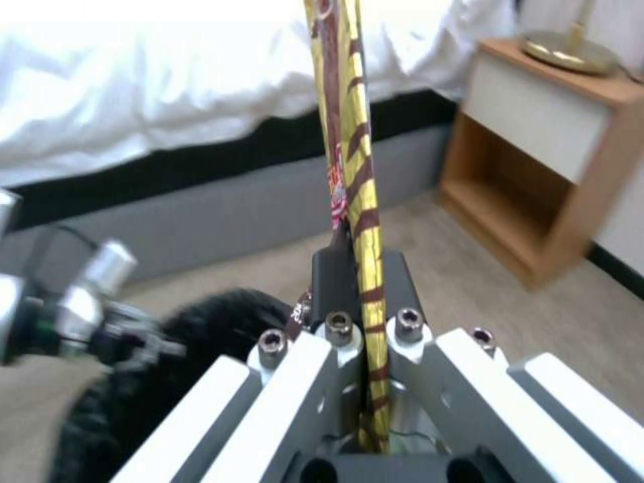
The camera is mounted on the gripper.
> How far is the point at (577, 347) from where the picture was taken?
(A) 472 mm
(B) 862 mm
(B)
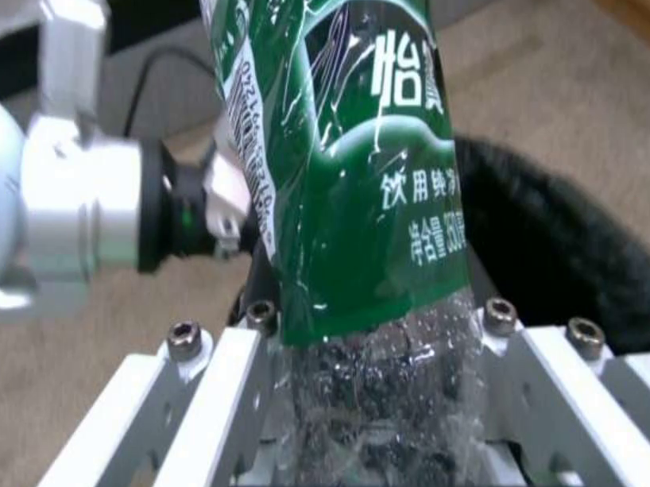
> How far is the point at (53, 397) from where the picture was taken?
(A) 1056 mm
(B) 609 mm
(B)
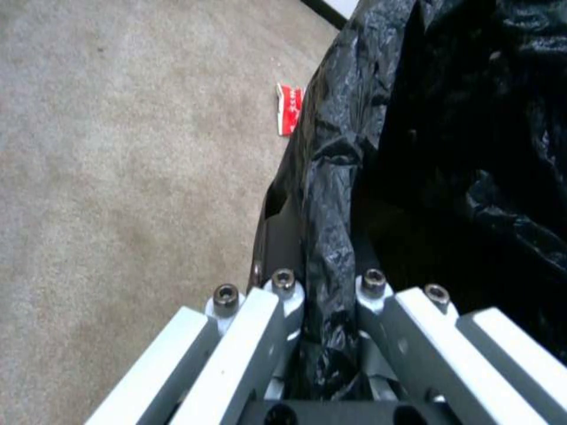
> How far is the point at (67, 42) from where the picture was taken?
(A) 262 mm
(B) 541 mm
(B)
